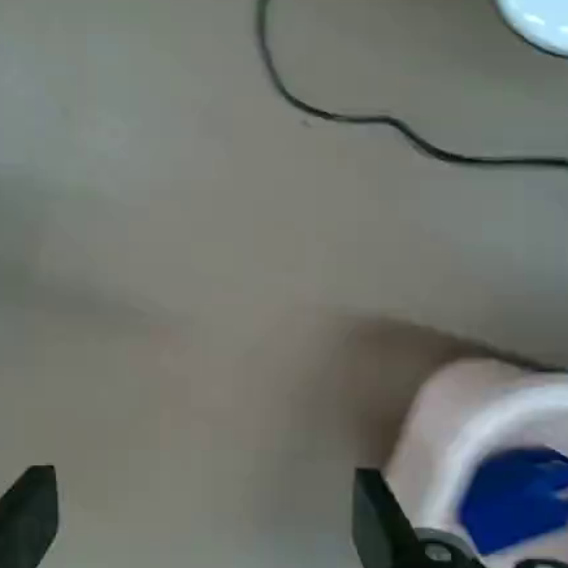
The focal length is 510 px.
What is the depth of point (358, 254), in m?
0.38
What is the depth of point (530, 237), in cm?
36.7
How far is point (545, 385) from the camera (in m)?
0.25
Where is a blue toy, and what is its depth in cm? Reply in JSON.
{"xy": [525, 493], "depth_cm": 38.2}
